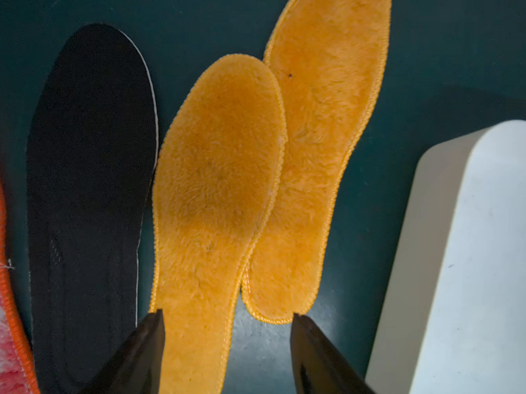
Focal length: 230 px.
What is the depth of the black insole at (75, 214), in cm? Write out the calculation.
Physical size ≈ 7.3 cm
Edge pixels: (27, 209), (141, 223)
Size in pixels = √((141 − 27)² + (223 − 209)²) = 115 px
Distance from the camera = focal length × physical size / size in pixels = 230 × 7.3 / 115 = 14.6 cm
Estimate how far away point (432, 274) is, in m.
0.136
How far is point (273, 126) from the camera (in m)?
0.138
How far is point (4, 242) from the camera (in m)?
0.149
